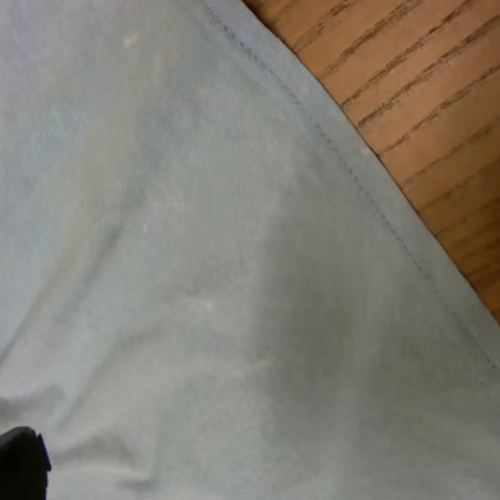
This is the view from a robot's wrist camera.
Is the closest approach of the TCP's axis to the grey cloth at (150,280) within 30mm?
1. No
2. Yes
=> 1. No
